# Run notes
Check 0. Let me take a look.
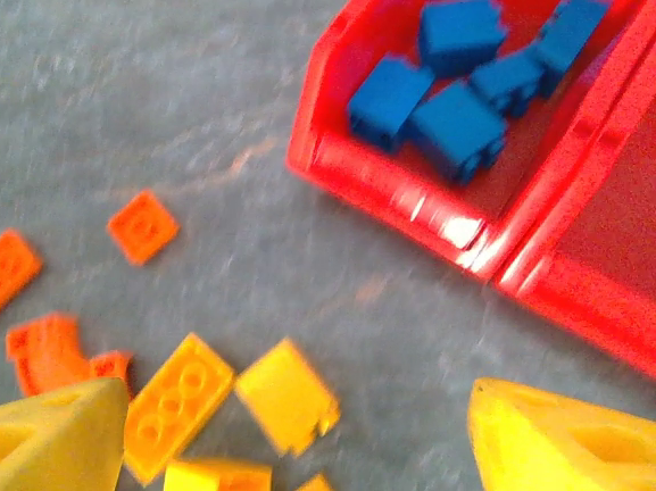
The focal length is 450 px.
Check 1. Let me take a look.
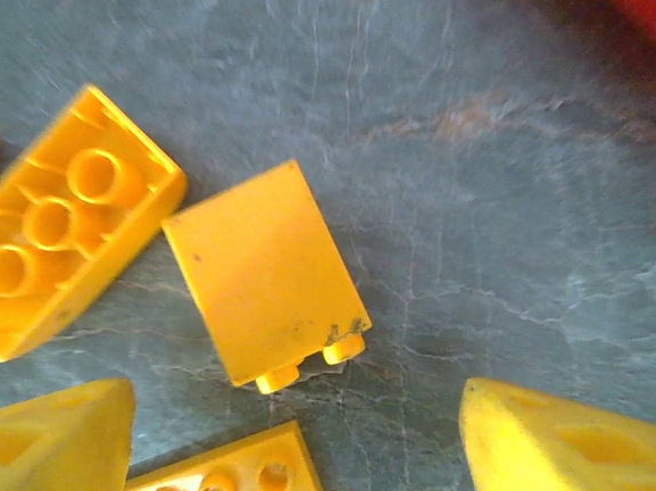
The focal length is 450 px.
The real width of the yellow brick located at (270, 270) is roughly 3.1cm.
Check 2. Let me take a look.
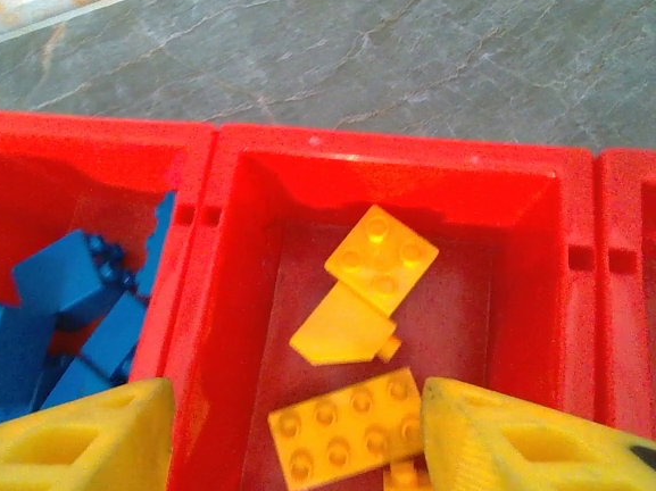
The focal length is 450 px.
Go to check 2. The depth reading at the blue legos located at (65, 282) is 19.9cm.
